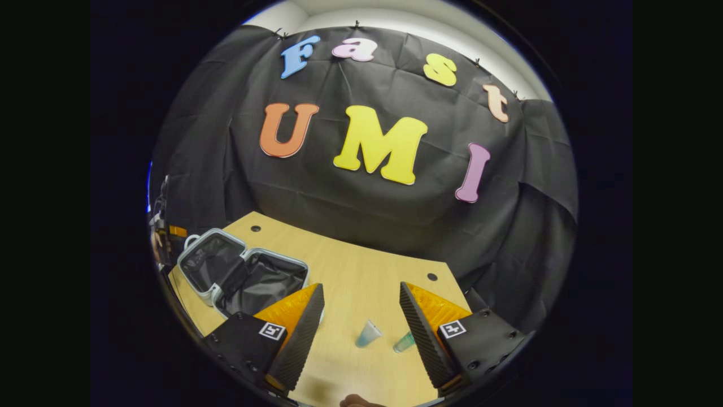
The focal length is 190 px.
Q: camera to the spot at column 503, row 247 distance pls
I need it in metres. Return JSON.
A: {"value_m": 0.833}
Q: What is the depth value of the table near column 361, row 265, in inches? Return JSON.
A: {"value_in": 27.2}
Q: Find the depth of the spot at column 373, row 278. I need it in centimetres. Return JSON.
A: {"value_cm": 62.6}
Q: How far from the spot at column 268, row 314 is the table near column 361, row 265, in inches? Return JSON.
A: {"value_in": 25.1}
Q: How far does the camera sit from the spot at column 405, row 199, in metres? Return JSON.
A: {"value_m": 0.754}
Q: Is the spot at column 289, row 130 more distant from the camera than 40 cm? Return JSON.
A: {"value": true}
